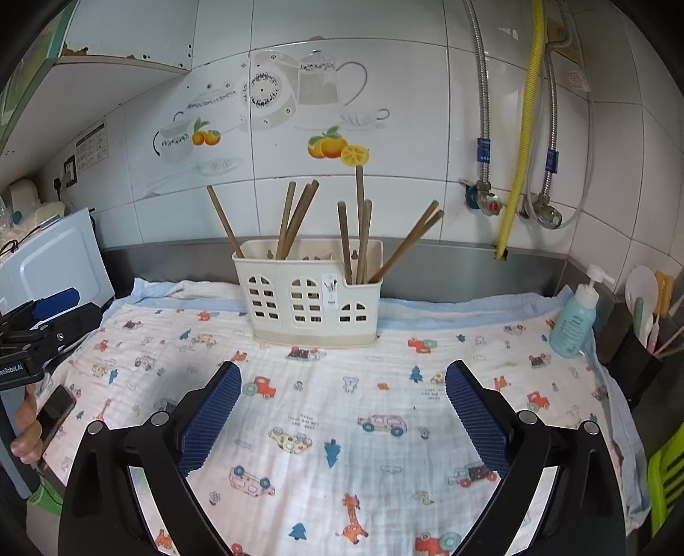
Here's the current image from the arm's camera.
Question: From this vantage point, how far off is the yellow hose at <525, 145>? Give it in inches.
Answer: 11.6 in

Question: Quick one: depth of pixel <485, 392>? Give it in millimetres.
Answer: 79 mm

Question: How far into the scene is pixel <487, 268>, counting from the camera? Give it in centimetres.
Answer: 43.6 cm

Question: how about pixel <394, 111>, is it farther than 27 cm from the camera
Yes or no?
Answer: yes

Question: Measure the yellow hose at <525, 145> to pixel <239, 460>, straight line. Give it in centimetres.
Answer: 58.4 cm

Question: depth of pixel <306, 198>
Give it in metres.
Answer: 0.275 m

